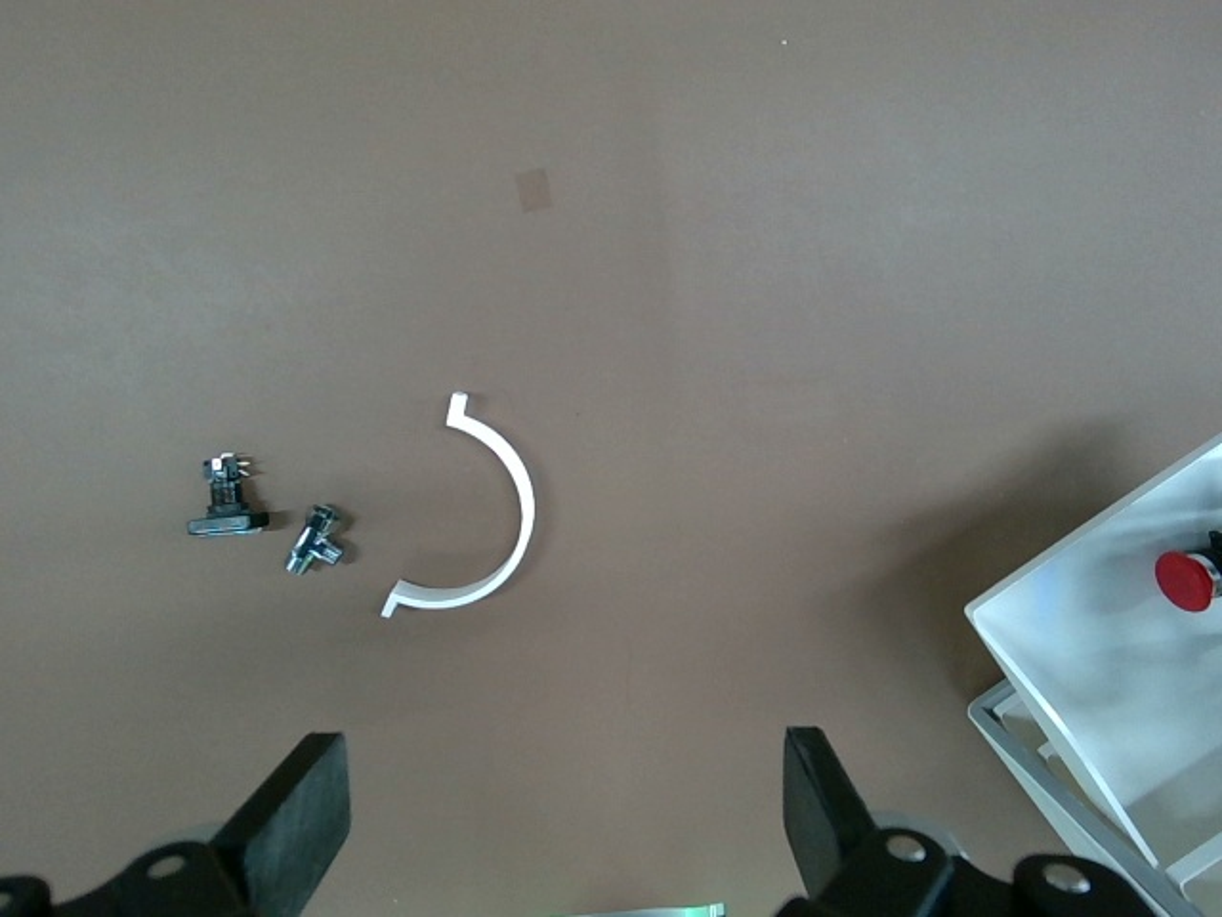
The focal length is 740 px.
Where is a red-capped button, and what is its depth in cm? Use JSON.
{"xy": [1186, 581], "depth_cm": 49.0}
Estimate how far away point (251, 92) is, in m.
0.549
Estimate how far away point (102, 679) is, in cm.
63.3
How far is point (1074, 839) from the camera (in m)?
0.581
